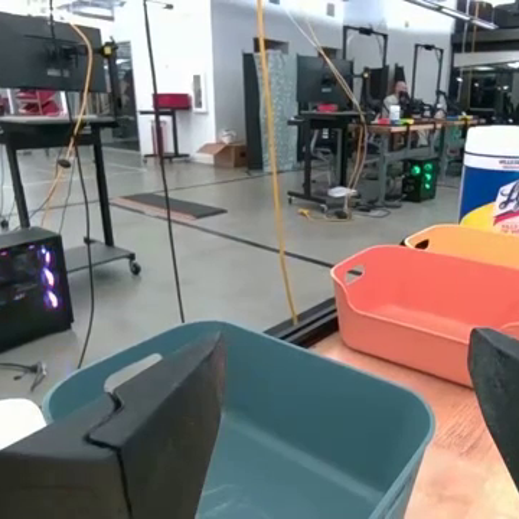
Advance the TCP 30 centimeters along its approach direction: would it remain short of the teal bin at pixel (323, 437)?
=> Nope
